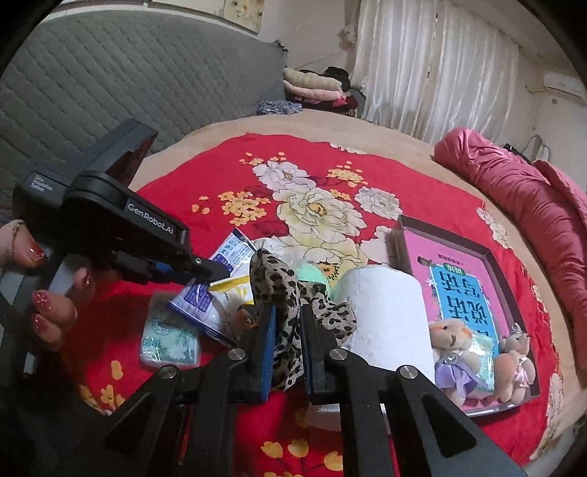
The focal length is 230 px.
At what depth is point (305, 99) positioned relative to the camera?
1.574 metres

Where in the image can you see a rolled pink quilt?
(514, 191)

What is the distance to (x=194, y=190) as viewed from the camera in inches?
14.64

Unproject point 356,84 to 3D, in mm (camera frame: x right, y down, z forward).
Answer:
(756, -1883, 1964)

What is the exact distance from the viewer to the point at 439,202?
19.31 inches

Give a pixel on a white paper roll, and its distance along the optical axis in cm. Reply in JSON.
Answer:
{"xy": [385, 316], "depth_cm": 14.2}

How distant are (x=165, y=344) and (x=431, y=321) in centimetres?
27.8

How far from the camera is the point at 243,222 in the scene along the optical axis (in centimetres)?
32.3

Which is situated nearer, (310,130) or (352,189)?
(352,189)

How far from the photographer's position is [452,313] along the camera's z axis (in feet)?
0.753

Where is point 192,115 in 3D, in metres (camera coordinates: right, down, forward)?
(-0.385, -0.539, 0.720)

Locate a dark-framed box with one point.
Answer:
(492,264)

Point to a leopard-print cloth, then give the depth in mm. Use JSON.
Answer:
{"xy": [275, 279], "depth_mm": 120}

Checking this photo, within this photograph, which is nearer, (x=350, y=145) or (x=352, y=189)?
(x=352, y=189)

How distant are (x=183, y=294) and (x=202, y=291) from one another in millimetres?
17

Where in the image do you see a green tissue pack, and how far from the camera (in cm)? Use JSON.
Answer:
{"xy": [169, 345], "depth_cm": 15.6}

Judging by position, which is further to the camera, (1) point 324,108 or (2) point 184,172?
(1) point 324,108

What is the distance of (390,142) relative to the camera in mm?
998

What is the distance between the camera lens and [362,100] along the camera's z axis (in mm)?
2066

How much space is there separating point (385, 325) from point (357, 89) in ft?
8.980

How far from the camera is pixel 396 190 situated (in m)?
0.492

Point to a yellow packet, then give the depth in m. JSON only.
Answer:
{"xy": [235, 290], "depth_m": 0.190}

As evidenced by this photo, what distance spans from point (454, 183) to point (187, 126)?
1068mm
